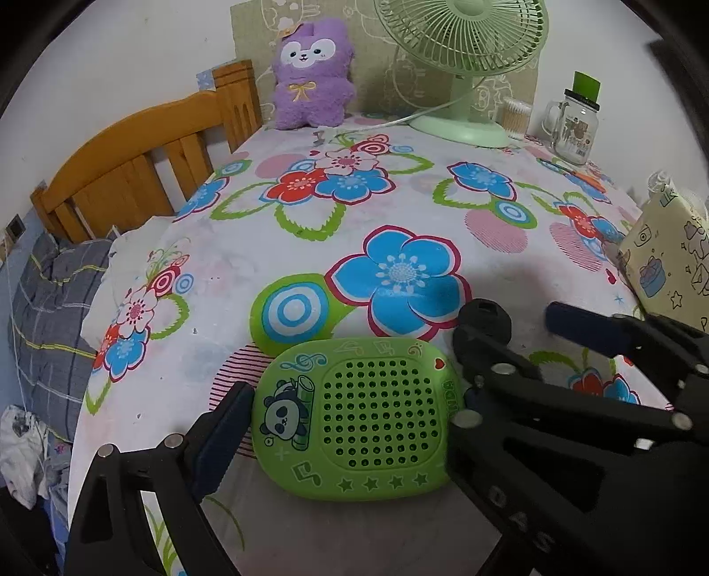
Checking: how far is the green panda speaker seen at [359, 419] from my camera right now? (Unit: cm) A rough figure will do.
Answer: Roughly 10 centimetres.
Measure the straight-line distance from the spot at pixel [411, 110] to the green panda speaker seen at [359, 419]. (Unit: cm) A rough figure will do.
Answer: approx 52 centimetres
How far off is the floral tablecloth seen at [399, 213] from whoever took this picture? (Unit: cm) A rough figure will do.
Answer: Somewhere near 20 centimetres.
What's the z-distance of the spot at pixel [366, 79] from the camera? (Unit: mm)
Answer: The camera is 370 millimetres from the spot at pixel [366, 79].
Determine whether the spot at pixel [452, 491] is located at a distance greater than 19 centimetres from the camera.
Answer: no
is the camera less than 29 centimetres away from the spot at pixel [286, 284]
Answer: yes
